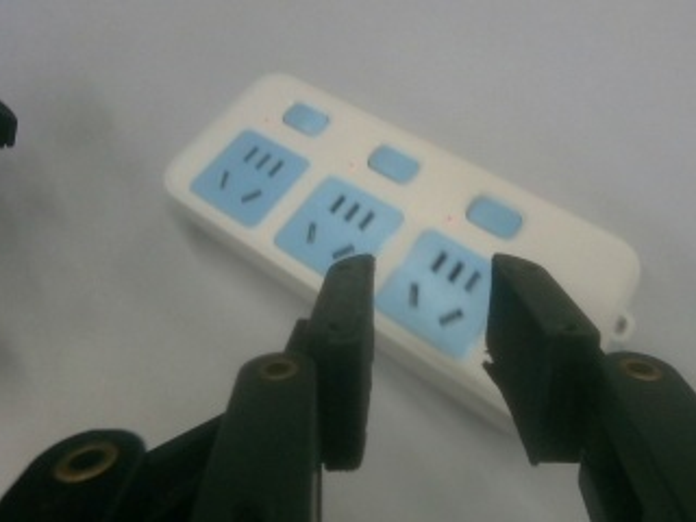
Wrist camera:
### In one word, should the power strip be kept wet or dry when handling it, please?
Dry

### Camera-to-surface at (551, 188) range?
The camera is separated from the surface at (551, 188) by 19.5 cm.

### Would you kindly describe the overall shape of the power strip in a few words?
Long rectangle with rounded corners

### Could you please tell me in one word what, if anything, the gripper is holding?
Nothing

